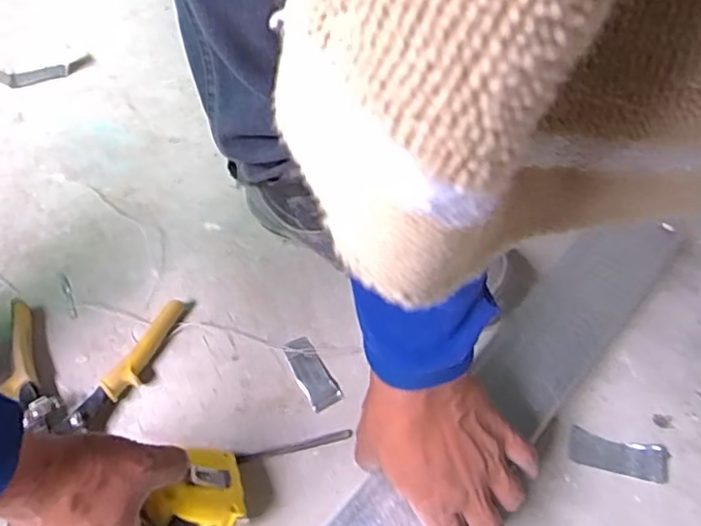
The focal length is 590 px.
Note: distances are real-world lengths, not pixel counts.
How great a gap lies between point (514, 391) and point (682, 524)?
16.2cm

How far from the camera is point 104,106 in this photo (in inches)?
29.84

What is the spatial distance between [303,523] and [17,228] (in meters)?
0.445

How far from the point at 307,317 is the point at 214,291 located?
0.322 feet

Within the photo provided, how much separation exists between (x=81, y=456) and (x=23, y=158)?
1.640ft

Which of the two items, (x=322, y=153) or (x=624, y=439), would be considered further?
(x=624, y=439)

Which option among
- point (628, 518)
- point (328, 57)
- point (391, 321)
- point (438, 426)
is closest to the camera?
point (328, 57)

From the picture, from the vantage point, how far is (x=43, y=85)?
30.83 inches

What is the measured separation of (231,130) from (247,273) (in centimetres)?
17.0

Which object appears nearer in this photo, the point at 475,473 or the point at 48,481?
the point at 48,481

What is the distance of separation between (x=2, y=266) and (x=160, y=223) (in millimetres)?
166

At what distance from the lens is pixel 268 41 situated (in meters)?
0.405

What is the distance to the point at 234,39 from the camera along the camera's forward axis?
404 mm

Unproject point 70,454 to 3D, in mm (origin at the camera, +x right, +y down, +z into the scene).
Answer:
(-159, 109, 336)

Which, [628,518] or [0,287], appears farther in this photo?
[0,287]

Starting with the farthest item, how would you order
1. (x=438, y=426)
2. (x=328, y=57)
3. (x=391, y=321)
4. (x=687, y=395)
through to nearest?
(x=687, y=395), (x=438, y=426), (x=391, y=321), (x=328, y=57)

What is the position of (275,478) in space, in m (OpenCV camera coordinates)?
(-0.060, 0.173, 0.474)

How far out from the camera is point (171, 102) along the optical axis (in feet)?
2.427

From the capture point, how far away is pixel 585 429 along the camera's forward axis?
49.7cm

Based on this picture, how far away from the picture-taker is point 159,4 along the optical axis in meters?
0.872

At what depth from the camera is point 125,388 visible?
1.695 ft

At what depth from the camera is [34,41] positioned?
84.5 cm

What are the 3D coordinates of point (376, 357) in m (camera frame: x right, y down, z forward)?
(0.014, 0.052, 0.327)
